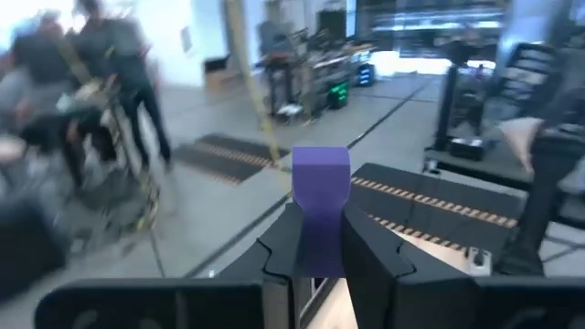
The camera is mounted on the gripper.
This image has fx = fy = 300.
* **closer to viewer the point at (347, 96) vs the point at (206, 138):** the point at (206, 138)
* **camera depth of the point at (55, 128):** 2.42 metres
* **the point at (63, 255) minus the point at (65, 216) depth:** -0.53 metres
